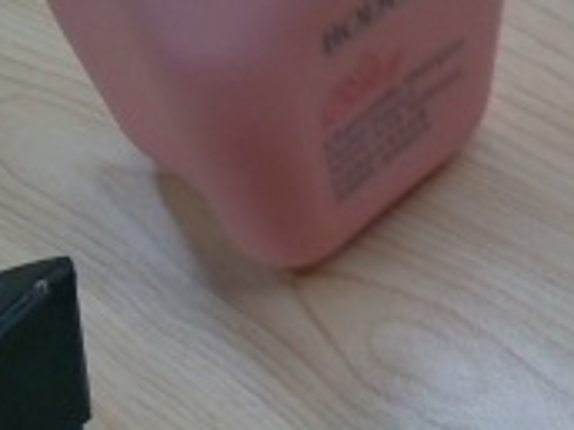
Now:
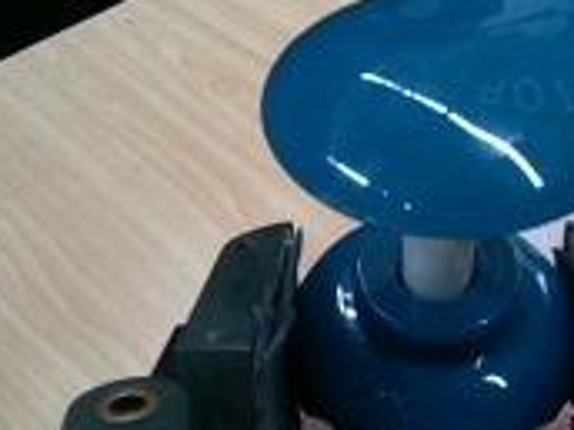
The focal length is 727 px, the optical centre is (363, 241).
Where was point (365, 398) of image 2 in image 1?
moved
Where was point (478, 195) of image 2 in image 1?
moved
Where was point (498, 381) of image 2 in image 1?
moved
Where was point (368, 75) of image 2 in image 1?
moved
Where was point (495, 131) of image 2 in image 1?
moved
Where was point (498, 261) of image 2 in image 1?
moved
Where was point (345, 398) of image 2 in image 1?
moved
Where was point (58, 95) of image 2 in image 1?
out of view
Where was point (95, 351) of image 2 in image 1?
out of view
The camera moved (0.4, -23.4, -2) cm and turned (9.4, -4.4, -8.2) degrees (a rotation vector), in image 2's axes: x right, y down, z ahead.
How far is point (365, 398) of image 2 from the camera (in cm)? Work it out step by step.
Same point in image 1: it moved, so can't triangulate
Depth ≈ 8.1 cm
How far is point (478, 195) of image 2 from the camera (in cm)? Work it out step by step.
Same point in image 1: it moved, so can't triangulate
Depth ≈ 6.1 cm
